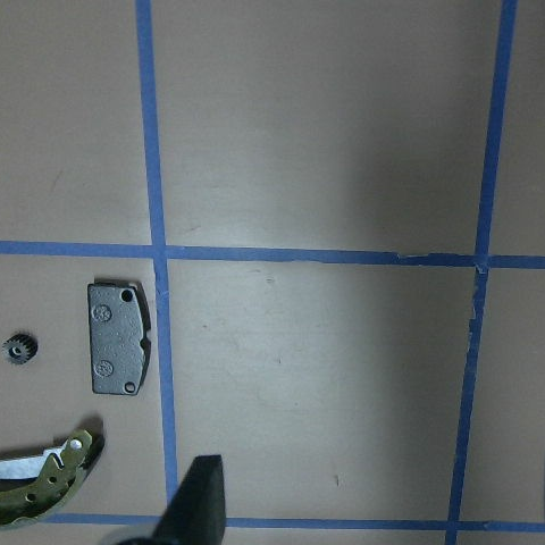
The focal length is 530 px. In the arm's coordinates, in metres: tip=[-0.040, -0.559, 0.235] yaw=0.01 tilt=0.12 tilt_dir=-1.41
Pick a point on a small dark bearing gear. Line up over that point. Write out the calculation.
Small dark bearing gear: pixel (17, 349)
Going straight down, the gripper lands at: (352, 277)
Offset right in the picture ≈ -0.257 m
Offset up in the picture ≈ -0.048 m
Picture right, in the arm's axes = (cos(yaw), sin(yaw)) = (cos(0.01), sin(0.01)) = (1.000, 0.010)
Picture up, in the arm's axes = (-sin(yaw), cos(yaw)) = (-0.010, 1.000)
Move = offset right × picture right + offset up × picture up = -0.257 × (1.000, 0.010) + (-0.048) × (-0.010, 1.000) = (-0.257, -0.051) m
Goal = tip + move = (-0.040, -0.559) + (-0.257, -0.051) = (-0.297, -0.610) m
Length of the move = √((-0.257)² + (-0.051)²) = 0.262 m
Lined up already (within 0.02 m)? 0.262 ≥ 0.02, so no
